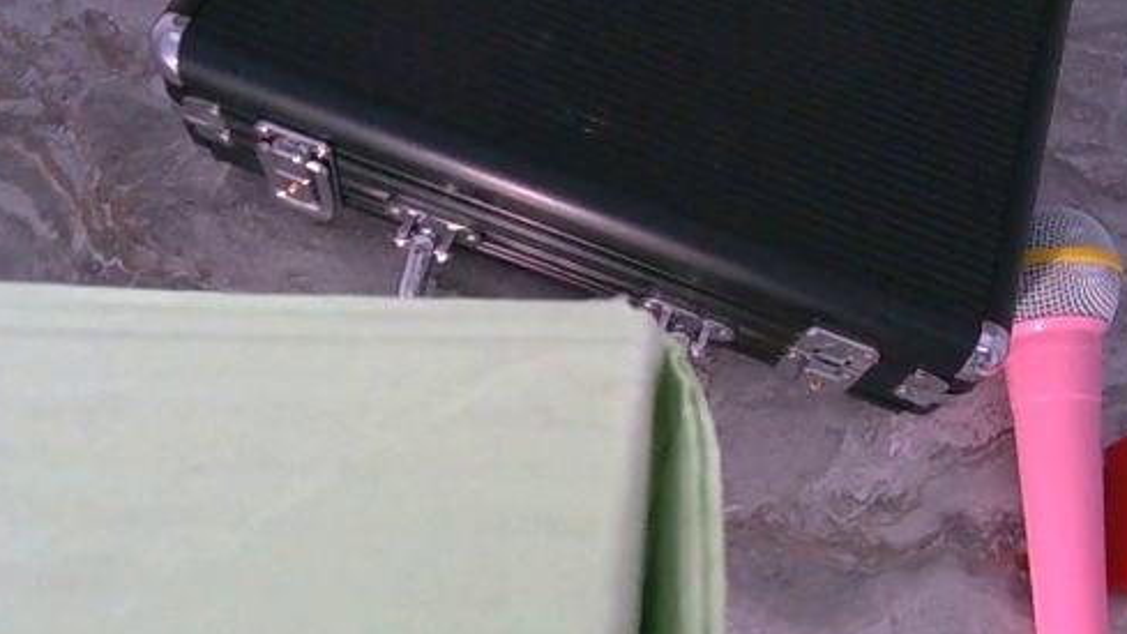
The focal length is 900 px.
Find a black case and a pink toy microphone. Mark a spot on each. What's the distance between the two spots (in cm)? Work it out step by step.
Black case: pixel (750, 109), depth ≈ 30.4 cm
Pink toy microphone: pixel (1072, 270), depth ≈ 32.4 cm
Gap in the image plane ≈ 13.0 cm
Depth gap = 32.4 − 30.4 = 2.0 cm
Straight-line distance = √(gap in the image plane² + depth gap²) = √(13.0² + 2.0²) = 13.2 cm
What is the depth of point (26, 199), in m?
0.325
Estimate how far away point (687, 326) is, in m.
0.315
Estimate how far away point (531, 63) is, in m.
0.298
